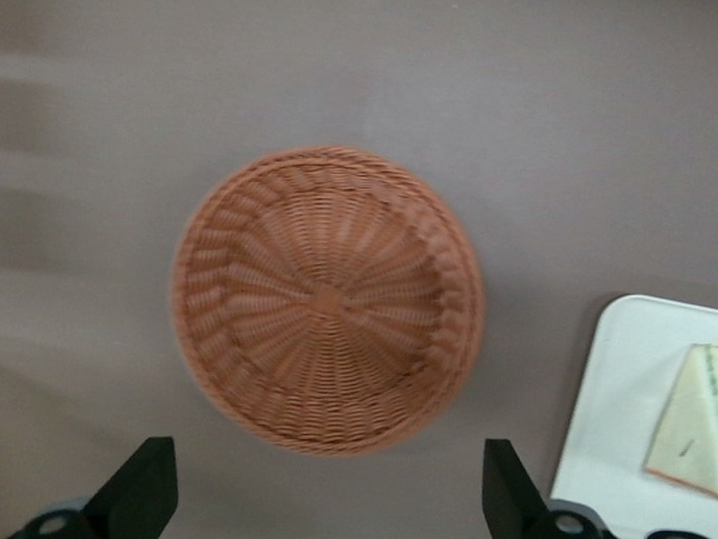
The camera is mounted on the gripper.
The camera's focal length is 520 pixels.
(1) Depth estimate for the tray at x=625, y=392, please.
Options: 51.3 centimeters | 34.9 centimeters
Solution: 51.3 centimeters
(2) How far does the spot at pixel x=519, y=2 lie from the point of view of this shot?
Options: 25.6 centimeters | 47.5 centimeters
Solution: 47.5 centimeters
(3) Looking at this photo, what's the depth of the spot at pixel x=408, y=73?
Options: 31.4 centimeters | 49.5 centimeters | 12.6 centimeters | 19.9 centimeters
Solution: 49.5 centimeters
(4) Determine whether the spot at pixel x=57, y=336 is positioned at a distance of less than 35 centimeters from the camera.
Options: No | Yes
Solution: No
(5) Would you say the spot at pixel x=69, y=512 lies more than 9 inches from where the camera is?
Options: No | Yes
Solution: No
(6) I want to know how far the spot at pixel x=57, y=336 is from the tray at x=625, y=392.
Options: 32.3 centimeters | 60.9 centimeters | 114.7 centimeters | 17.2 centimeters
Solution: 60.9 centimeters
